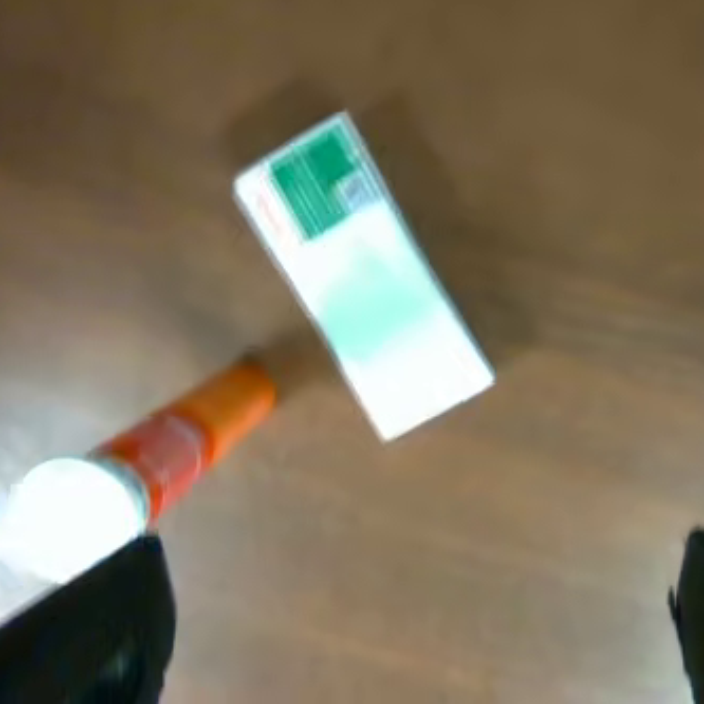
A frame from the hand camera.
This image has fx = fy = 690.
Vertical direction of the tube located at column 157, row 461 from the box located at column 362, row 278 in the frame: down
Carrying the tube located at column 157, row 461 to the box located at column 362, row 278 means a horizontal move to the right in the frame.
